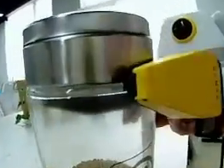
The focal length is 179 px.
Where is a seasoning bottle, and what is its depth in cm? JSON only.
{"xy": [96, 155], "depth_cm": 6.5}
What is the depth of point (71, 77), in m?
0.057
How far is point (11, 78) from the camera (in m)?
3.894
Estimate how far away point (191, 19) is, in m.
0.141
